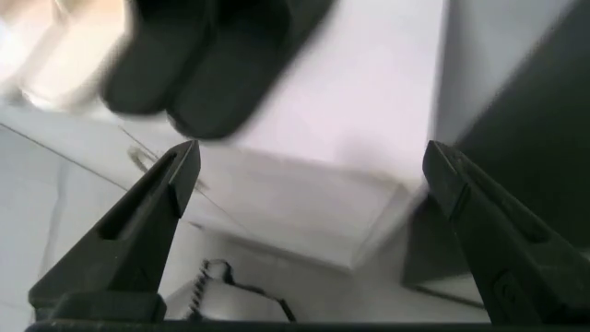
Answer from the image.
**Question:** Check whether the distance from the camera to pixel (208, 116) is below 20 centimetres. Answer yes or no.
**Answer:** no

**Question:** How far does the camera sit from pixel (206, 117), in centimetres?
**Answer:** 29

